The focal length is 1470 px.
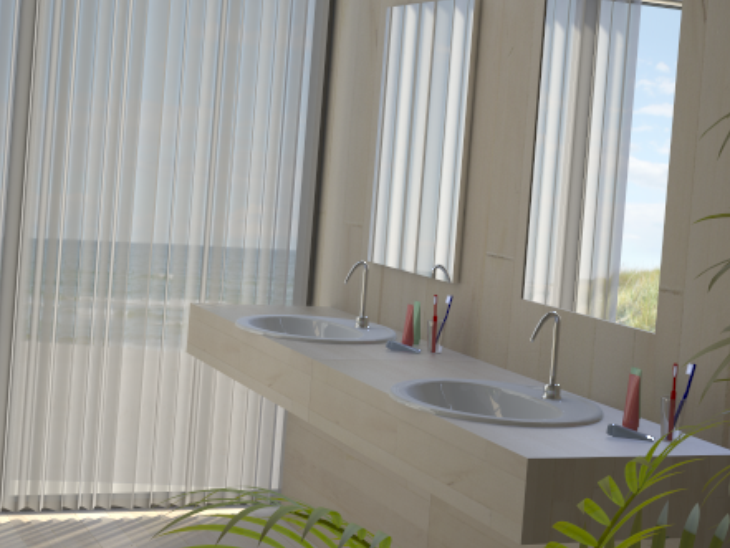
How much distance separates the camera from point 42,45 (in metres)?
4.97

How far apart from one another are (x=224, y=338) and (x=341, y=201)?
0.79 meters

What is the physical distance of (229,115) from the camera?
5.23 meters

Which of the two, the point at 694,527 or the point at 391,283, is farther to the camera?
the point at 391,283

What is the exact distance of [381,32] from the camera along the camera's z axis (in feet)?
16.6

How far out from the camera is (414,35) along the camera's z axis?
4739 millimetres

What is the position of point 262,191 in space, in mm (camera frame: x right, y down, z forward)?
(-371, -301, 5299)

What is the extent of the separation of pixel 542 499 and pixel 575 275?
0.98m

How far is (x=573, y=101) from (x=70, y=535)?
231 cm

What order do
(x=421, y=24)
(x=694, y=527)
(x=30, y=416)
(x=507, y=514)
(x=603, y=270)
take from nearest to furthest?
(x=694, y=527) < (x=507, y=514) < (x=603, y=270) < (x=421, y=24) < (x=30, y=416)

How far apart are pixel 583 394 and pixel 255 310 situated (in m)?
1.62

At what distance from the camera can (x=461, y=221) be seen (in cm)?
442

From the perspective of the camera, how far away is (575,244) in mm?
3845

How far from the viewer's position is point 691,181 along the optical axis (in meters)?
3.38

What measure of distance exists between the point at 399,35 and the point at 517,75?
80cm

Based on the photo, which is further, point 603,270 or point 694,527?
point 603,270

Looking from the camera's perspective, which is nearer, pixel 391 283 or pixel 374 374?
pixel 374 374

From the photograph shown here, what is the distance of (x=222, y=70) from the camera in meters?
5.25

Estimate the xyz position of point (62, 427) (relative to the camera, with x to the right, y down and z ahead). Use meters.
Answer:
(-1.04, 0.53, 5.11)

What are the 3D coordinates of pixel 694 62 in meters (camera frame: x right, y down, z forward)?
(0.77, -0.49, 3.38)

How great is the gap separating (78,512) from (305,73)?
1.77 metres

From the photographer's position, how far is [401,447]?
352cm

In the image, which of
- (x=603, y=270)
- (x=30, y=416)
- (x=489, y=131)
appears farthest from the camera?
(x=30, y=416)
